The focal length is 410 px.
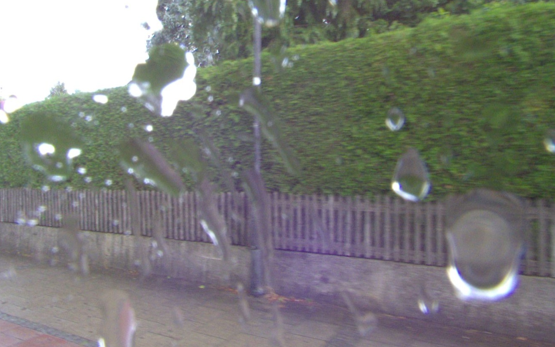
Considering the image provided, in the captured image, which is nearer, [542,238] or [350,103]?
[542,238]

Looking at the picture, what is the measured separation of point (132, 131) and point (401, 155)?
3492 mm

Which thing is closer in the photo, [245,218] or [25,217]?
[245,218]

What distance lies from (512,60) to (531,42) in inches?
6.6

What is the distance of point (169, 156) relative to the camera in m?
5.12

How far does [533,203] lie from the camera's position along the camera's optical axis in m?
3.40

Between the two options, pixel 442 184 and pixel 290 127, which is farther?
pixel 290 127

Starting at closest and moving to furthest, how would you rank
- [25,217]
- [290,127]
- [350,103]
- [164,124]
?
1. [350,103]
2. [290,127]
3. [164,124]
4. [25,217]

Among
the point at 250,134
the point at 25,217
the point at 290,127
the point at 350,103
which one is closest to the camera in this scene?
the point at 350,103

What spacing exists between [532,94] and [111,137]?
482 centimetres

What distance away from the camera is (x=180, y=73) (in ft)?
17.2

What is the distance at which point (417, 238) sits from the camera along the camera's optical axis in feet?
12.5

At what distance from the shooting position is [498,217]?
3503 millimetres

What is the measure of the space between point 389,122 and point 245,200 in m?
1.73

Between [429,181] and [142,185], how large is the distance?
141 inches

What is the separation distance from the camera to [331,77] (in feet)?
13.4

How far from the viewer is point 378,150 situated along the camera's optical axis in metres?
3.90

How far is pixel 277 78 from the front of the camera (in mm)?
4400

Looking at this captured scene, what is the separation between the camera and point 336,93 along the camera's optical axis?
404 centimetres

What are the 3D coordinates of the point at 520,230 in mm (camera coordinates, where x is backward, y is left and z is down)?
(-3454, -1902, 436)

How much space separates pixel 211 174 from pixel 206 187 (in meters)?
0.19

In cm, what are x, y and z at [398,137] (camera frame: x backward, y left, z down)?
(-385, -108, -31)

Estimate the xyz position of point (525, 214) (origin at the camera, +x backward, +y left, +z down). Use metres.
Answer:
(-3.43, -1.92, 0.31)
